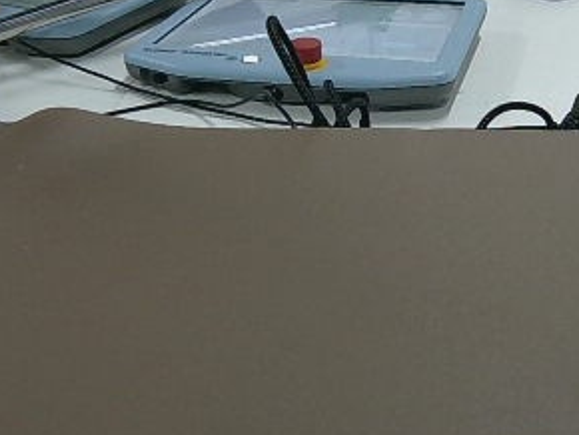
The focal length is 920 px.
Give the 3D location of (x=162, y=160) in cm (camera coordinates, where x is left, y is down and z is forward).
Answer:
(6.6, -3.0, 49.3)

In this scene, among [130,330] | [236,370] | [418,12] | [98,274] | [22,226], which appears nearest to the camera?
[236,370]

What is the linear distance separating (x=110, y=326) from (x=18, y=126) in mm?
192

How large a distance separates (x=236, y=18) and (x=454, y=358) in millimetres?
616

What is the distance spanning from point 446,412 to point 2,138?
305 millimetres

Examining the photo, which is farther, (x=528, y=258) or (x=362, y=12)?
(x=362, y=12)

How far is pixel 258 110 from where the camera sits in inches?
30.80

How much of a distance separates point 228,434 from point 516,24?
70.7 cm

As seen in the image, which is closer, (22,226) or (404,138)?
(22,226)

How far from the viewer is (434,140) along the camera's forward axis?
0.497 m

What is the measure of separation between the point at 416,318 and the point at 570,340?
60 millimetres

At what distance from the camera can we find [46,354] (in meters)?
0.367

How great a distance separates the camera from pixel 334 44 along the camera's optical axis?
0.823 meters

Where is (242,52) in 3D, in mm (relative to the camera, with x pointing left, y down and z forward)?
(41, -144, 808)

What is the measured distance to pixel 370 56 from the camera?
789mm

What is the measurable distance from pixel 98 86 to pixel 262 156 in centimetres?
39.5

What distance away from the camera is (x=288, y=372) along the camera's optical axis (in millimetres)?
347

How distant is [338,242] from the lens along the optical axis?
0.418 metres

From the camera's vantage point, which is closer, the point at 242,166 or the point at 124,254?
the point at 124,254

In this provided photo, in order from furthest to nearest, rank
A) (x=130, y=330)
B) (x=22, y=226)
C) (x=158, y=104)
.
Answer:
(x=158, y=104) → (x=22, y=226) → (x=130, y=330)

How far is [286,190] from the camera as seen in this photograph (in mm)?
460

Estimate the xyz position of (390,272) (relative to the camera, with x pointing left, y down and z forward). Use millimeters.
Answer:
(-43, 24, 396)

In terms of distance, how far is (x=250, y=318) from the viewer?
37.6 centimetres
